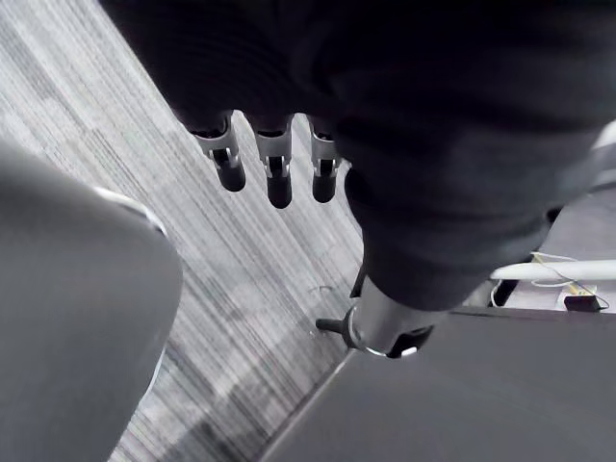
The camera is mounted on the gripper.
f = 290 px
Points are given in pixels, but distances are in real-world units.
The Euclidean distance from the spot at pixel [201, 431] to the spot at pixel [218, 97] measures 661 millimeters.
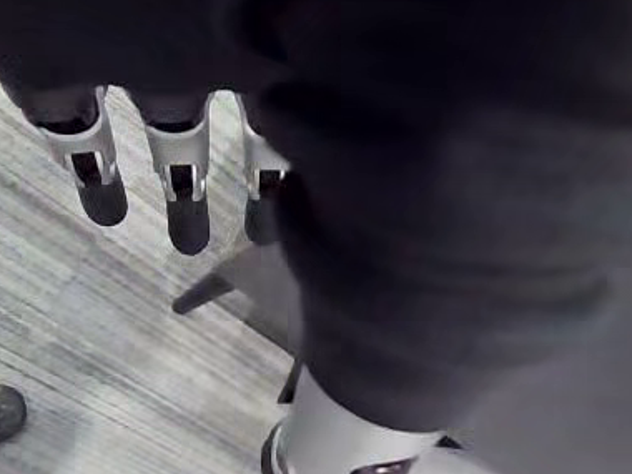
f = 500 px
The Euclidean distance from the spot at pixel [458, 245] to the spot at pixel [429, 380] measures 31 millimeters.
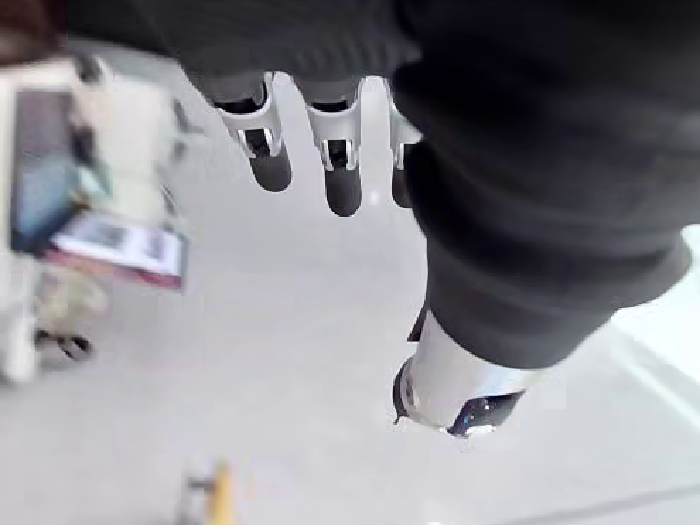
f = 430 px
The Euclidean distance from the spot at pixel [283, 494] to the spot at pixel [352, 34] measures 699 millimeters.
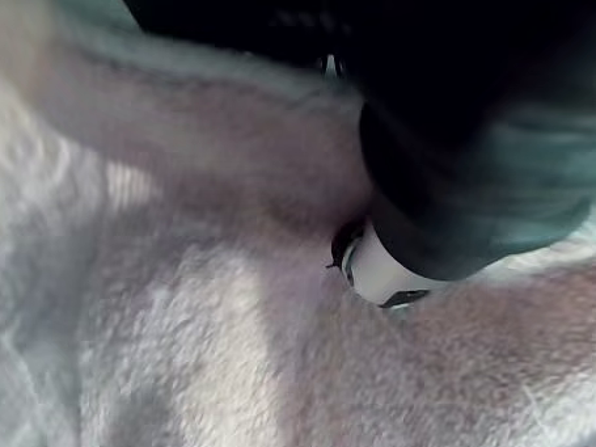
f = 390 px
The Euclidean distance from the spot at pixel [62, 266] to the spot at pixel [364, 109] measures 82 millimeters.
